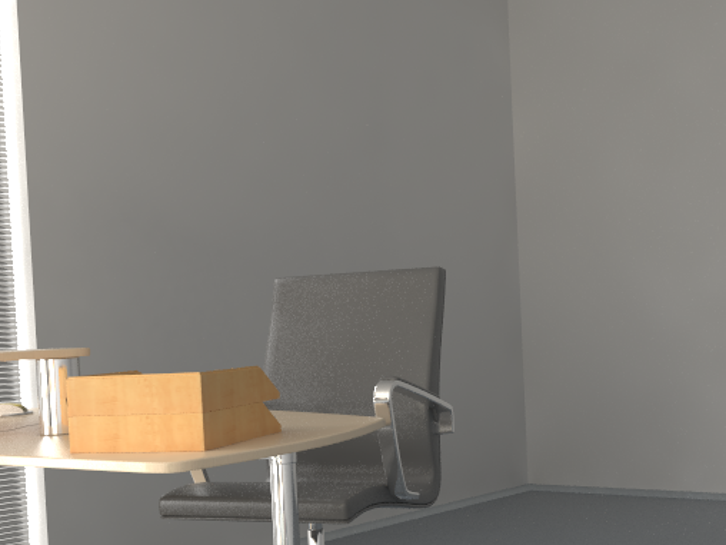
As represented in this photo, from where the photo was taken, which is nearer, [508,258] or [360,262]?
[360,262]

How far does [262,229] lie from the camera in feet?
17.0

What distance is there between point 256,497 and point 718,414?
375 centimetres

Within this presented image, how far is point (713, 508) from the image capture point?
5713 millimetres

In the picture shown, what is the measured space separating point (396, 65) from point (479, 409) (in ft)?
5.69

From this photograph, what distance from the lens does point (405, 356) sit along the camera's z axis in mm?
3196

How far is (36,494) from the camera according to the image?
14.0ft

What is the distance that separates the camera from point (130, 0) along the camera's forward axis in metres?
4.71

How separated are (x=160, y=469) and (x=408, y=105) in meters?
4.45

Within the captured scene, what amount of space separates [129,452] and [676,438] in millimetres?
4678

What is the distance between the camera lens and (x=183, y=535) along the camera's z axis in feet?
15.5

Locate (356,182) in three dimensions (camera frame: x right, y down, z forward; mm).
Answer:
(-29, -396, 5674)

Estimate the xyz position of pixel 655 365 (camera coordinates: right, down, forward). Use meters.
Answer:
(1.43, 0.46, 6.20)

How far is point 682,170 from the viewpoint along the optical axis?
613 cm

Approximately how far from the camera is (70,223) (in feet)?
14.5

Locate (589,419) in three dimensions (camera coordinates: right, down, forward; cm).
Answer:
(115, 75, 642)

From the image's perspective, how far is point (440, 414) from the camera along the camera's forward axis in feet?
10.3

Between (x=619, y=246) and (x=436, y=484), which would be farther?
(x=619, y=246)

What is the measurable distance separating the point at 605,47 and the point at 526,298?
1312 millimetres

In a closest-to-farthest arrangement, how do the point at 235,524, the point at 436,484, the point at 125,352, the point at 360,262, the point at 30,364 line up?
the point at 436,484, the point at 30,364, the point at 125,352, the point at 235,524, the point at 360,262

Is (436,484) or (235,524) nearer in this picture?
(436,484)

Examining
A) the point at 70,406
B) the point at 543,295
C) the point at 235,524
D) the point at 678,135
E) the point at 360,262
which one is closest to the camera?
the point at 70,406

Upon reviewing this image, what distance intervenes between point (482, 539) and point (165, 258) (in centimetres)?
174
